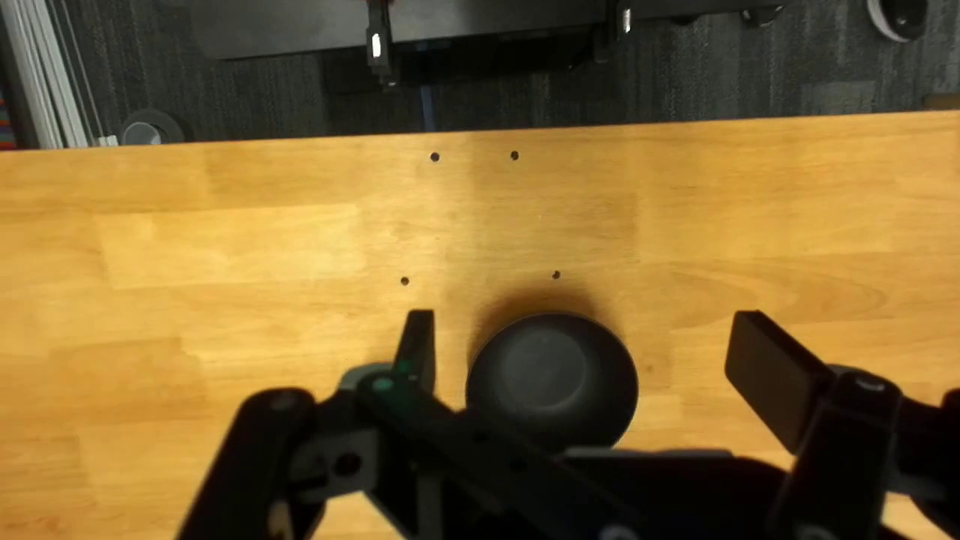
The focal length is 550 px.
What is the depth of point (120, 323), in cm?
58.6
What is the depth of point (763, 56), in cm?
135.4
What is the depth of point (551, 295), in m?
0.584
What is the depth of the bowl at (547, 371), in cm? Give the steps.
Actual size ≈ 15.9 cm
Opposite edges: (488, 342), (631, 417)
Size in the image = √((631 − 488)² + (417 − 342)²) = 161 px
Depth = focal length × actual size / size in the image = 550 × 15.9 / 161 = 54.3 cm
